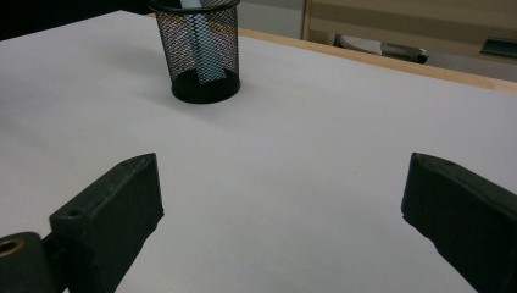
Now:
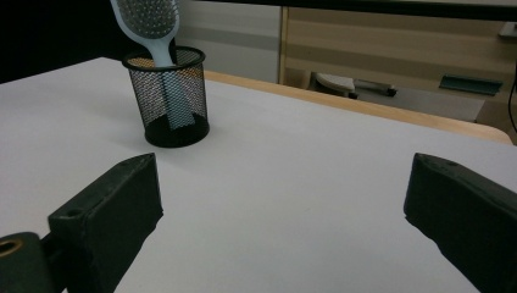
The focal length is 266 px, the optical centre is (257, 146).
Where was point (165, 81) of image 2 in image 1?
[195, 26]
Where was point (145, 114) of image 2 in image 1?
[172, 65]
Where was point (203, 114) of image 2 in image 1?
[234, 68]
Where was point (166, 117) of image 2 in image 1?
[194, 70]
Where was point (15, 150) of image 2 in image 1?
[40, 103]
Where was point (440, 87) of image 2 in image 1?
[482, 52]
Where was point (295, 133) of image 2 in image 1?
[333, 92]
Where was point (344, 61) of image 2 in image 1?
[374, 22]
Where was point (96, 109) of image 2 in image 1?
[119, 63]
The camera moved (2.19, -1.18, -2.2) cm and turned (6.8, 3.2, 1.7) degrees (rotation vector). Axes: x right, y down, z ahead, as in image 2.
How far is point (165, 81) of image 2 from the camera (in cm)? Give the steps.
Same point in image 1: (195, 26)
Lens distortion: small
Without the rotation = (195, 26) rotated by (-6.8, -3.2, -1.7) degrees = (179, 63)
Shift in y = 63 - 81 = -18 px
Pixels from centre = 63 - 146 = -83 px
Depth = (focal length × move down - pixels from centre × move ahead) / shift = (266 × (-1.18) - (-83) × (-2.2)) / (-18) = (-313.88 - 182.6) / (-18) = -496.48 / (-18) = 27.6 cm
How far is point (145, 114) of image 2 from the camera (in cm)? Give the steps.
Same point in image 1: (172, 65)
Lens distortion: small
Without the rotation = (172, 65) rotated by (-6.8, -3.2, -1.7) degrees = (156, 100)
Shift in y = 100 - 114 = -14 px
Pixels from centre = 100 - 146 = -46 px
Depth = (focal length × move down - pixels from centre × move ahead) / shift = (266 × (-1.18) - (-46) × (-2.2)) / (-14) = (-313.88 - 101.2) / (-14) = -415.08 / (-14) = 29.6 cm
